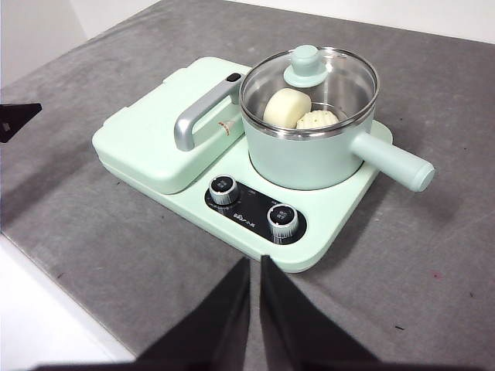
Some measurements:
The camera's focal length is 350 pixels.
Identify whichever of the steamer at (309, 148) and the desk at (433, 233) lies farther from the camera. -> desk
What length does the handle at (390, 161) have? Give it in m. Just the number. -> 0.085
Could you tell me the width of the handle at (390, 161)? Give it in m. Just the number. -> 0.028
